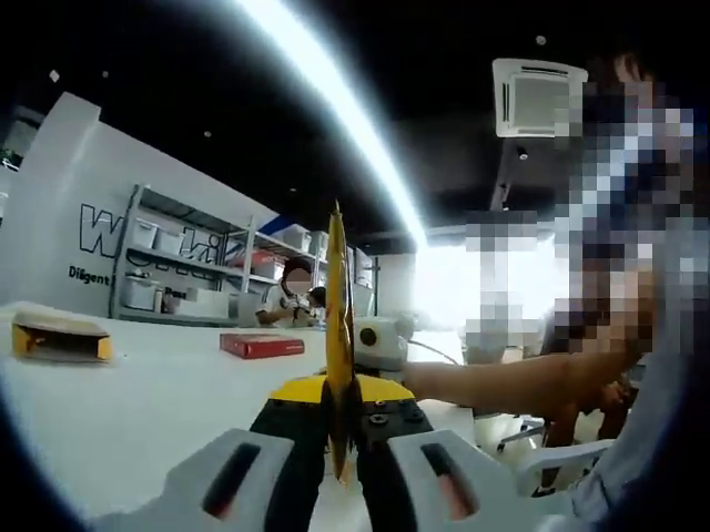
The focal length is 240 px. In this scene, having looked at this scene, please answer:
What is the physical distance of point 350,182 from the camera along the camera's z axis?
10.515 feet

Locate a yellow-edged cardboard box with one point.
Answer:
(58, 336)

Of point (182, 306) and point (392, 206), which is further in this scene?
point (392, 206)

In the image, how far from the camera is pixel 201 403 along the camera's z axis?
237mm

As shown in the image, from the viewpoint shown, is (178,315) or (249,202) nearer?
(178,315)

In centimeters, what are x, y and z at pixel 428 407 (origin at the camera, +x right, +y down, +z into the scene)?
(12.7, 21.7, 30.1)

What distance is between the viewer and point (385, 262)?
5.548m

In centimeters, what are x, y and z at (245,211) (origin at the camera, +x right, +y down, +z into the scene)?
(-160.4, -89.8, 336.6)

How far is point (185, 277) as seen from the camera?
2.359 metres

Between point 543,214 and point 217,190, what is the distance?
19.113 feet

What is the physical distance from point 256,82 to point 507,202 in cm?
420.2

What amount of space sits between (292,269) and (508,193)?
3.614 m

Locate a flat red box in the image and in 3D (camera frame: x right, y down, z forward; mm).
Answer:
[263,346], at (-236, 220, 601)

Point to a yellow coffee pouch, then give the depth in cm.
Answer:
(337, 323), 10.2 cm

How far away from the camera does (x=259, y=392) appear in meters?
0.331

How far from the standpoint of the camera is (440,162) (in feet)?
8.778

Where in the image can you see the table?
(133,399)

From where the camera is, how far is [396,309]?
16.440ft

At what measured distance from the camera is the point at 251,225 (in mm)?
2612

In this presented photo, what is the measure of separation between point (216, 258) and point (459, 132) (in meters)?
3.401

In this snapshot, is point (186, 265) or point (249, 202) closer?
point (186, 265)
